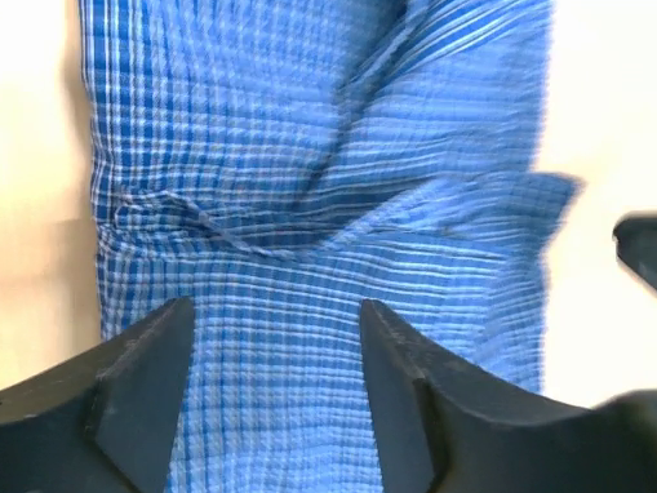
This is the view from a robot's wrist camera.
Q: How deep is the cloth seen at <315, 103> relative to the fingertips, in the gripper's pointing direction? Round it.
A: 10cm
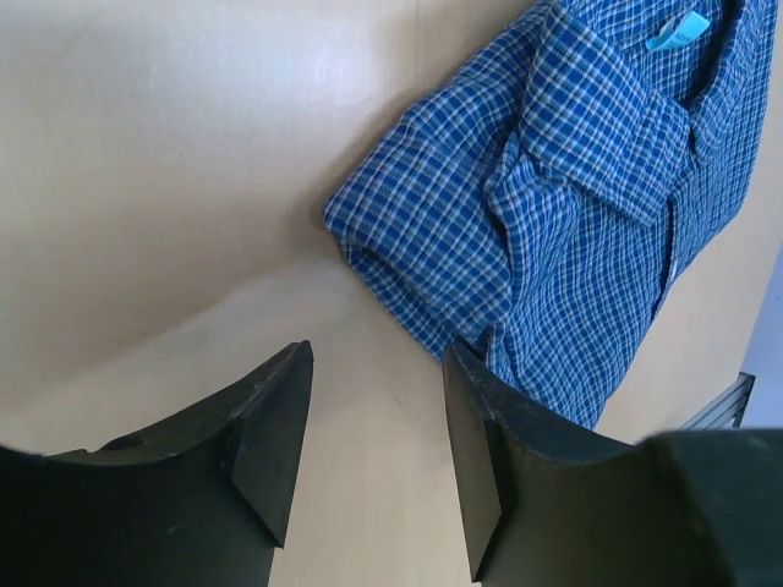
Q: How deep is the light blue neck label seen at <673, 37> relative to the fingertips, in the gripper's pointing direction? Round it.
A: 12cm
